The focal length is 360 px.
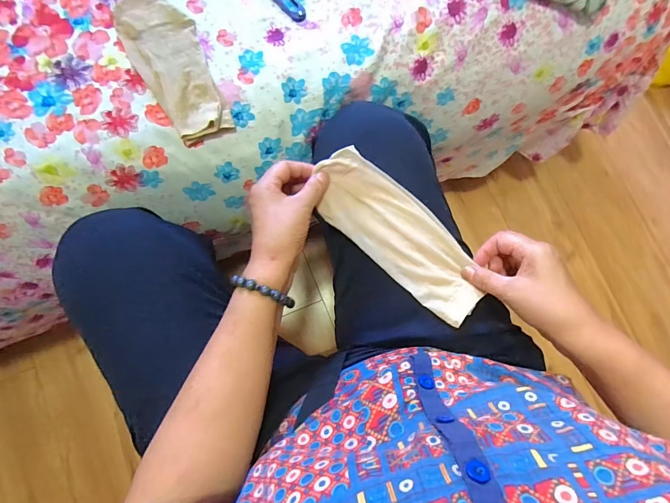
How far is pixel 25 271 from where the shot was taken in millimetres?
468

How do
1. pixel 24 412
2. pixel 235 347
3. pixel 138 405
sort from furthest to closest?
pixel 24 412, pixel 138 405, pixel 235 347

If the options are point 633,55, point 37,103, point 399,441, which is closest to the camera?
point 399,441

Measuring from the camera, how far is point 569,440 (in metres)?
0.215

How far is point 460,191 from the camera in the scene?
2.982 feet

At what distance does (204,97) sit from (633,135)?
3.530 feet

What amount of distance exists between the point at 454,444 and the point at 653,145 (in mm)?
1123

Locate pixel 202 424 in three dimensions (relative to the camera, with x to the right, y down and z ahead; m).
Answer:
(-0.105, 0.137, 0.283)

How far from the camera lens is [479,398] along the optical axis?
10.63 inches

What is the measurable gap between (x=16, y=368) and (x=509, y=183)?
4.014 feet

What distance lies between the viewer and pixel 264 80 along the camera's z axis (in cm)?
43.2

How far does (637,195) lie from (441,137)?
724mm

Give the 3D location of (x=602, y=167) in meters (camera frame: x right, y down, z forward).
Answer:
(0.704, -0.220, 0.944)

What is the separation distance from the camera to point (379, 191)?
0.376 m

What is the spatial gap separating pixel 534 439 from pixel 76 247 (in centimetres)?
43.4

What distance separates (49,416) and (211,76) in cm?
83.1

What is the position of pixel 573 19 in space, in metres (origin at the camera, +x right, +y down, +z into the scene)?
(0.310, -0.302, 0.472)

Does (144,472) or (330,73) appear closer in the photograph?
(144,472)

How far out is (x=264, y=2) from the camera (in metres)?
0.440

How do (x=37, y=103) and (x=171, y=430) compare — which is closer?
(x=171, y=430)

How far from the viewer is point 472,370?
33.4 cm

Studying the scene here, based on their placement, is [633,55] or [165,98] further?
[633,55]

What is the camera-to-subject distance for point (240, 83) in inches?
16.95
